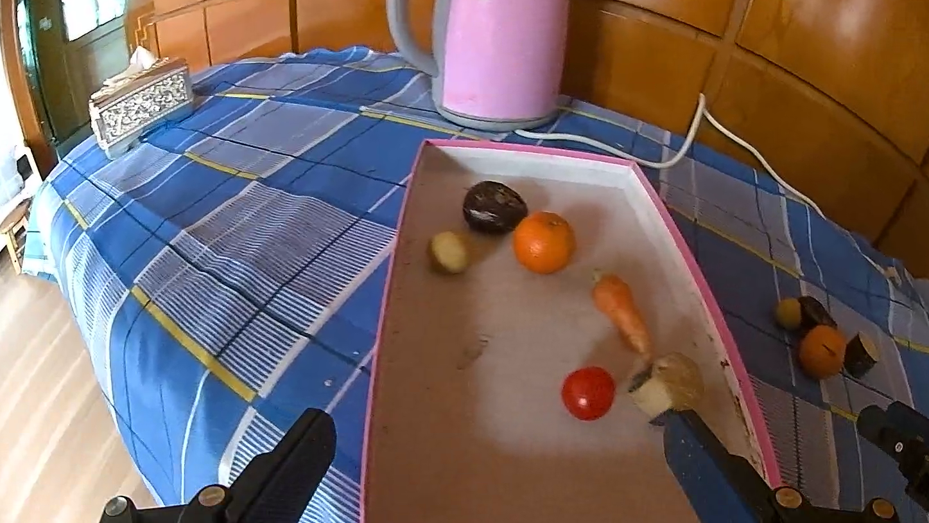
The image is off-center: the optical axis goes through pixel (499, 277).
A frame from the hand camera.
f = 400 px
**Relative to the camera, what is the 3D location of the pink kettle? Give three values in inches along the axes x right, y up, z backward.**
(-0.2, 8.7, -13.4)

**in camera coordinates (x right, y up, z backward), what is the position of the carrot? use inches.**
(2.6, -0.1, -8.7)

